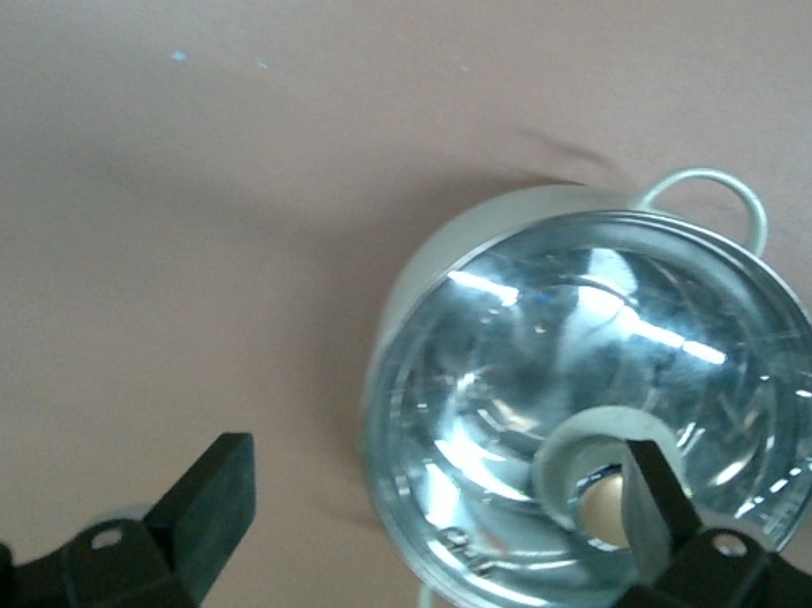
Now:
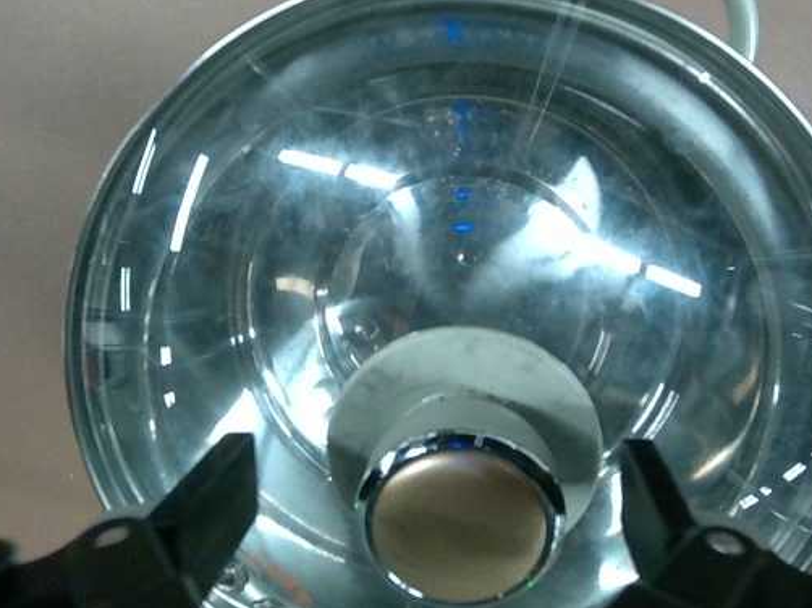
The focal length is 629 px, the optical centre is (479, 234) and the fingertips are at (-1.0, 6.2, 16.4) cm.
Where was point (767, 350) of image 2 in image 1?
[767, 398]
